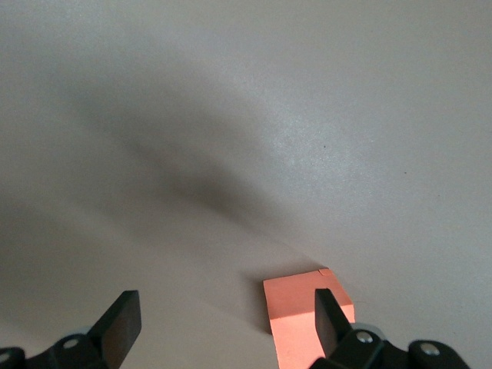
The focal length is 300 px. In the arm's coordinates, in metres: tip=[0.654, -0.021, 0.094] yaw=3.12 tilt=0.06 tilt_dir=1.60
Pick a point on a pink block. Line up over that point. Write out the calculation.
Pink block: at (289, 295)
Going straight down, the gripper lands at: (233, 233)
Error right in the image ≈ 0.045 m
Error up in the image ≈ -0.042 m
Image right, in the arm's axes = (cos(yaw), sin(yaw)) = (cos(3.12), sin(3.12)) = (-1.000, 0.022)
Image up, in the arm's axes = (-sin(yaw), cos(yaw)) = (-0.022, -1.000)
Move = error right × image right + error up × image up = 0.045 × (-1.000, 0.022) + (-0.042) × (-0.022, -1.000) = (-0.044, 0.043) m
Goal = tip + move = (0.654, -0.021) + (-0.044, 0.043) = (0.610, 0.022) m
Distance to move = √((-0.044)² + 0.043²) = 0.062 m
Lined up to begin with (within 0.02 m)? 0.062 ≥ 0.02, so no
